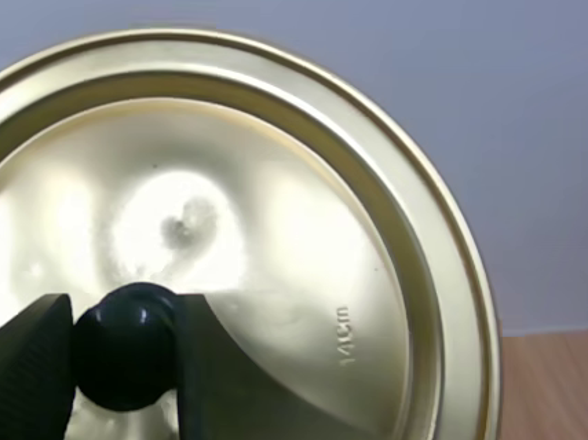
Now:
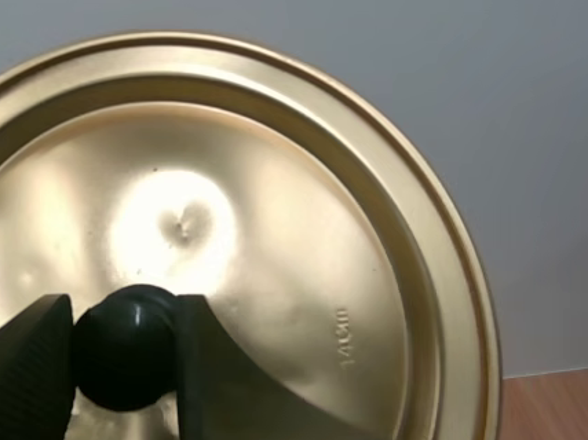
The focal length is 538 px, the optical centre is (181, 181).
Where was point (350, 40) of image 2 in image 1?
out of view
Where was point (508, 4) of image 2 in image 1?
out of view
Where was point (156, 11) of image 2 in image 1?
out of view
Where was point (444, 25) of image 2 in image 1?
out of view
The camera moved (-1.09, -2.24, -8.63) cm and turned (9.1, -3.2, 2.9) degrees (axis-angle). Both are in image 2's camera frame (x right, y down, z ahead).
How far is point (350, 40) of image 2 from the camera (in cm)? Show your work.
Same point in image 1: out of view, so can't triangulate
Depth by eye ≈ 26.6 cm
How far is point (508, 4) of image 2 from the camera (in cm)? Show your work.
Same point in image 1: out of view, so can't triangulate
Depth by eye ≈ 25.3 cm
